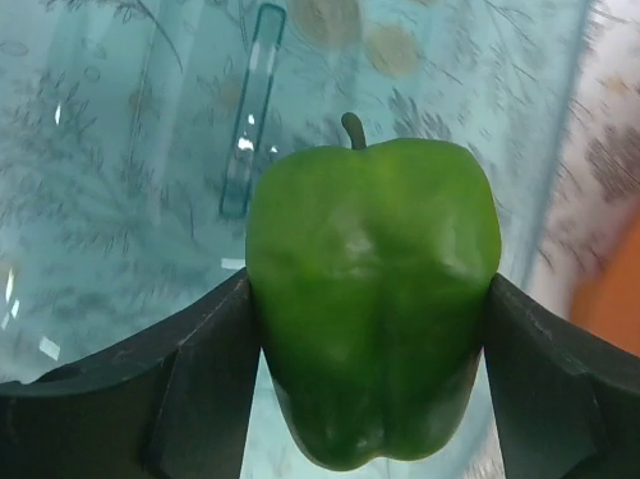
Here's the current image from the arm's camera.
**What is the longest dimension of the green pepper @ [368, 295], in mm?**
My estimate is 91 mm.

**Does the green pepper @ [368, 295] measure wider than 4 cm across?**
Yes.

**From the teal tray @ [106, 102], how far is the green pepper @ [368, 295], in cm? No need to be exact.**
Somewhere around 18 cm.

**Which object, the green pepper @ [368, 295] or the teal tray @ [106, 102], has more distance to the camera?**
It would be the teal tray.

